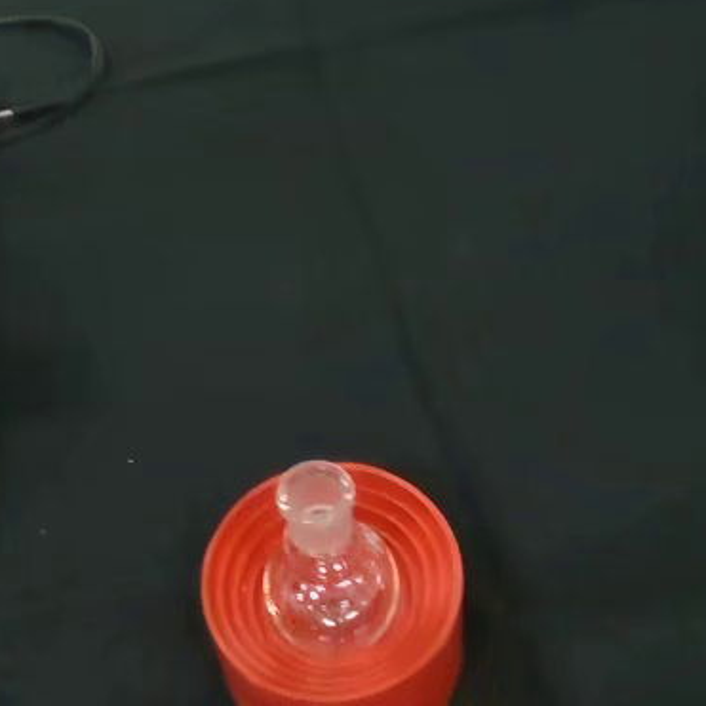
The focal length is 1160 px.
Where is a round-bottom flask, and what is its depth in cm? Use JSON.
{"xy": [324, 577], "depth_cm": 41.2}
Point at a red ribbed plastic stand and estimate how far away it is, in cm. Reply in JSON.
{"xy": [345, 678], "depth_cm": 40.2}
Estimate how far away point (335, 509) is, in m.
0.392
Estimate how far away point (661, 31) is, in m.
0.717
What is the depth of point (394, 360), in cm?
55.6
